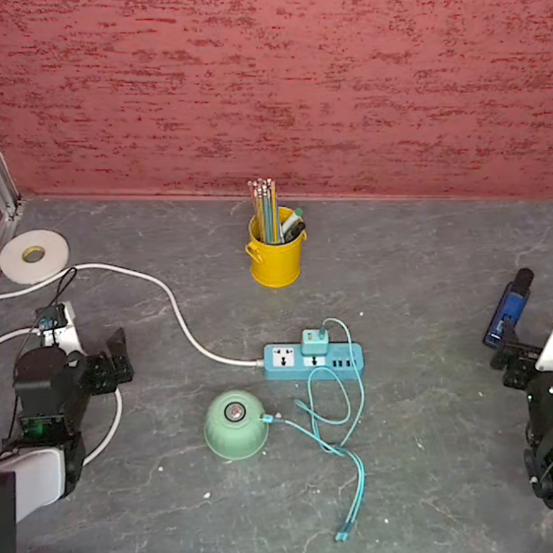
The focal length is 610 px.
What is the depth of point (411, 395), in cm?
96.3
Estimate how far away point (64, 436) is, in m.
0.716
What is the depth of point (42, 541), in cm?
81.9
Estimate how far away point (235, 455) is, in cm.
82.8
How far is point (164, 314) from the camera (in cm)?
105.8
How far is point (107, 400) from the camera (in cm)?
95.4
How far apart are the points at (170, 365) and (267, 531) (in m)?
0.308
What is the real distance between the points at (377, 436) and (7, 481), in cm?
58.6
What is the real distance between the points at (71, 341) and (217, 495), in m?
0.301
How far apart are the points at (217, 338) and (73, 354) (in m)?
0.337
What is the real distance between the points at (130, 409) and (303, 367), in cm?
27.8
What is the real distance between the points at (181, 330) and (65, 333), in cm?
25.5
